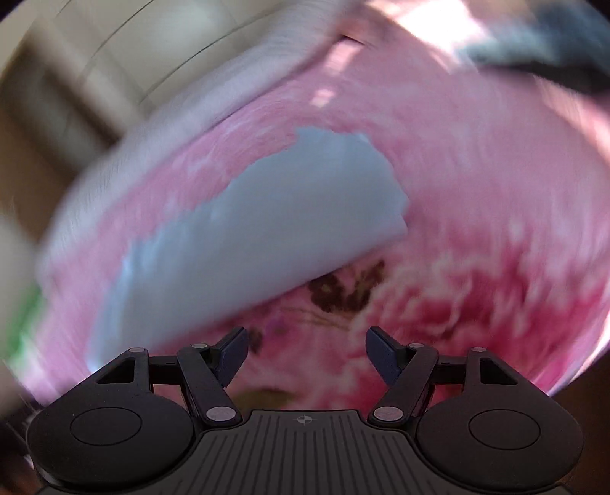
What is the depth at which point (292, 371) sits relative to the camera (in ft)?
0.68

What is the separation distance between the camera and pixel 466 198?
20.7cm

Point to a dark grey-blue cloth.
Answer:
(533, 49)

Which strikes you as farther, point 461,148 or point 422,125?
point 422,125

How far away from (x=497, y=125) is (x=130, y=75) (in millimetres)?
2017

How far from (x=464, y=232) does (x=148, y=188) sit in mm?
774

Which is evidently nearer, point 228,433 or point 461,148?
point 228,433

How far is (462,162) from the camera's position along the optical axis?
0.750 ft

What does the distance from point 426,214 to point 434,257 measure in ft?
0.14

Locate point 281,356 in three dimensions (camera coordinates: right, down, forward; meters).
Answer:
(-0.019, 0.074, 0.219)

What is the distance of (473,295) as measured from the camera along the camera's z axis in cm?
16.7

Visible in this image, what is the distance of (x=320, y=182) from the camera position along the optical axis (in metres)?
0.30

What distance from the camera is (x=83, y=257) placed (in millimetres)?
771

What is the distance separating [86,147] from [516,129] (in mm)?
2886

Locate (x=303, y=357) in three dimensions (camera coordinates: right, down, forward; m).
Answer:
(-0.001, 0.072, 0.209)

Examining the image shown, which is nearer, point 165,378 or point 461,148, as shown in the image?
point 165,378

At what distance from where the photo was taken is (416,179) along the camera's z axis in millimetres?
248

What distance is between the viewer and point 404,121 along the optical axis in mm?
306
